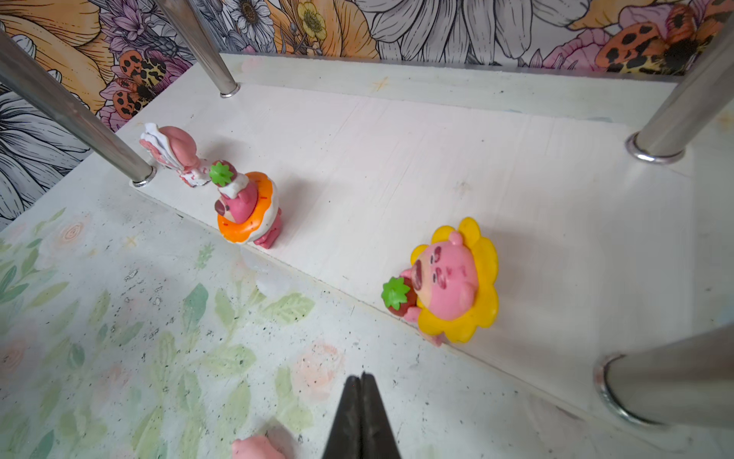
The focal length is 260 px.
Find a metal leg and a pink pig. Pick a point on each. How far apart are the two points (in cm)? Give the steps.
Metal leg: at (108, 145), depth ≈ 27.1 cm
Pink pig: at (444, 278), depth ≈ 11.5 cm
Gap across the image ≈ 32.3 cm
Depth gap = 27.1 - 11.5 = 15.6 cm
Distance = √(gap across the image² + depth gap²) = √(32.3² + 15.6²) = 35.9 cm
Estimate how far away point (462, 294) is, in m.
0.113
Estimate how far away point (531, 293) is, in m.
0.153
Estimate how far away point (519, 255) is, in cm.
16.6
